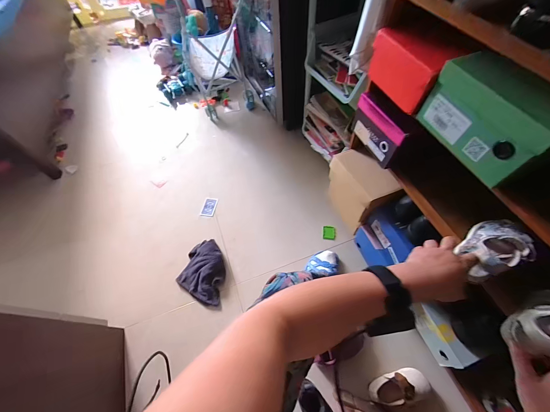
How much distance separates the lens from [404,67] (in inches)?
17.42

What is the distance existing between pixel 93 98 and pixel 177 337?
1602mm

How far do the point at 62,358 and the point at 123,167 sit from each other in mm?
883

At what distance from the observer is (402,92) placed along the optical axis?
0.47 metres

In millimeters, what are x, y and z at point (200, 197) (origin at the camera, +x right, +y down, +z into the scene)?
(-332, -38, 1059)

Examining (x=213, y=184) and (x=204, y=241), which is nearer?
(x=204, y=241)

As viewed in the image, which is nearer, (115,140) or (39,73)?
(115,140)

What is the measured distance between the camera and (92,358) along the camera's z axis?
0.60 meters

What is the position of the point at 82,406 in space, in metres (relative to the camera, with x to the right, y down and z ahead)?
(-0.448, 0.468, 0.551)

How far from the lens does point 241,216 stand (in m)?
0.97

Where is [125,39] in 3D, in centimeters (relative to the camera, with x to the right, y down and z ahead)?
(-117.1, -130.0, 185.3)

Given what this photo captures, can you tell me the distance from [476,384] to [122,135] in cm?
178.0

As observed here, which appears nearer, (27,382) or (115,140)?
(27,382)

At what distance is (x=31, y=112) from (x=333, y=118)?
5.964ft

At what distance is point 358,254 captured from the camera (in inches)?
33.57

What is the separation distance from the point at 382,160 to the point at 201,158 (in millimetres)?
861

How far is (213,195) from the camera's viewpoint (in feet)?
3.48

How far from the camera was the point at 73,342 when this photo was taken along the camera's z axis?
574mm

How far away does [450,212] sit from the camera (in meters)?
0.51

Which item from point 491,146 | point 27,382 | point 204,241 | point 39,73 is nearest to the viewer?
point 491,146

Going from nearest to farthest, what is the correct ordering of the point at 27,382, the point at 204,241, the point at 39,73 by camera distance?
the point at 27,382
the point at 204,241
the point at 39,73

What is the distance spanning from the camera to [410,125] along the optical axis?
49.7 cm

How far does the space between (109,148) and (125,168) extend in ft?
0.72
